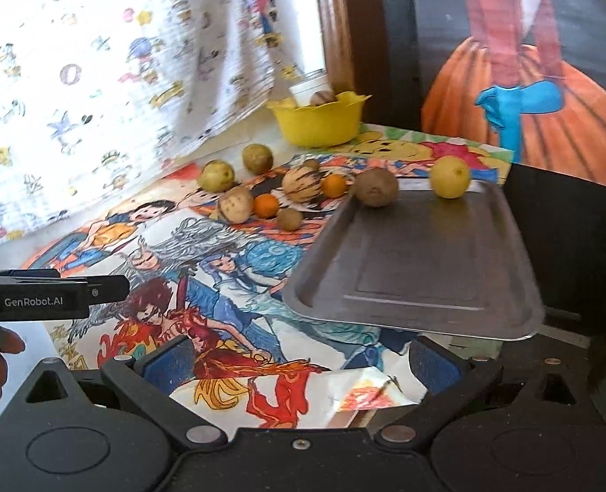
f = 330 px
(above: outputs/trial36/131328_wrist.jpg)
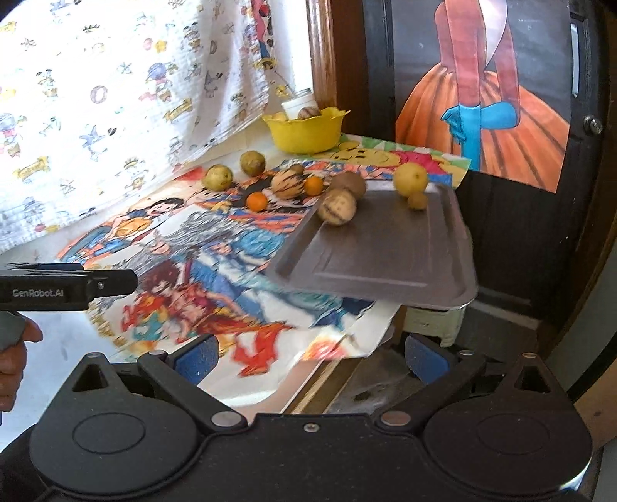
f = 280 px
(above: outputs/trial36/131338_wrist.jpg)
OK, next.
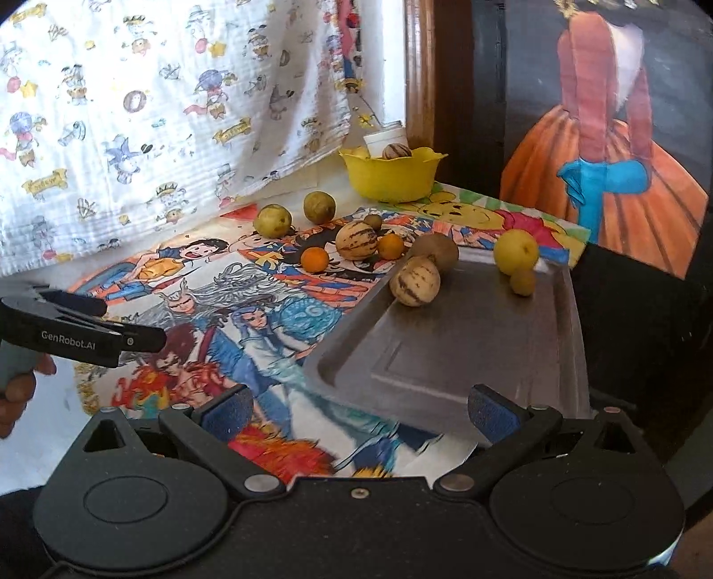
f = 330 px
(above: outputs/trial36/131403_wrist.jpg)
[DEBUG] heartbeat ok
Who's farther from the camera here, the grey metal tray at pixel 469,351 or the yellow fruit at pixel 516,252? the yellow fruit
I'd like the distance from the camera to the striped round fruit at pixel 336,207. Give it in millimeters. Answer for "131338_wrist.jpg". 346 mm
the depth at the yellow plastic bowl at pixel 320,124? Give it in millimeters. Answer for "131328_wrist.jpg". 608 mm
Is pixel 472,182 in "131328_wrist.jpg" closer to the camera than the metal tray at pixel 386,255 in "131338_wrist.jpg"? no
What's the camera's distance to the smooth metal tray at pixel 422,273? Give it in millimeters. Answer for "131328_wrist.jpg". 280 mm
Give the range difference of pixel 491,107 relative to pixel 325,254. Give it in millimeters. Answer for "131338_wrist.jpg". 330 mm
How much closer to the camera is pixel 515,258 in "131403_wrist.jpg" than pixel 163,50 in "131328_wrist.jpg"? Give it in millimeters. 102 mm
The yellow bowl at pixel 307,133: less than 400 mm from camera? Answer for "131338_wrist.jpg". no
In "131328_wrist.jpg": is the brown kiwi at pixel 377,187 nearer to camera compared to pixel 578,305 yes
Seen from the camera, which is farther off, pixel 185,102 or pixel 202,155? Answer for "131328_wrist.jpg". pixel 202,155
